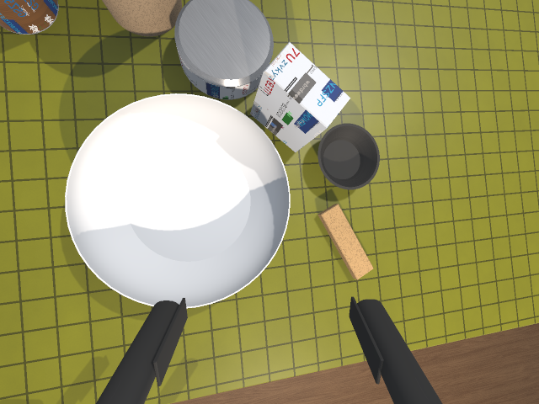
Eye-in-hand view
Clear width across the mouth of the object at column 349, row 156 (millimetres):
60 mm
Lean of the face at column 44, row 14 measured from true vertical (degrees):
0 deg
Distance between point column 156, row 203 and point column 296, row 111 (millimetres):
145 mm
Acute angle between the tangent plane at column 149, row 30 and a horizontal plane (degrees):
86 deg
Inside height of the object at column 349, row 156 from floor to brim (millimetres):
16 mm
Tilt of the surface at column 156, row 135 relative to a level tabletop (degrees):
32 deg
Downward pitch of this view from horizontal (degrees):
79 deg
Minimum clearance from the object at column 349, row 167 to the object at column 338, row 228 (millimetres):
18 mm
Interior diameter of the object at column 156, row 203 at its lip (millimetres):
166 mm
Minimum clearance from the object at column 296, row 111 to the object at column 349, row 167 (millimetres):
9 mm
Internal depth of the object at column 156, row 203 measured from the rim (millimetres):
35 mm
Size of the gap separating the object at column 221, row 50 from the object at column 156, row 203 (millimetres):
19 mm
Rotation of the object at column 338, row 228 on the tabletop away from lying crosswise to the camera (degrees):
60 deg
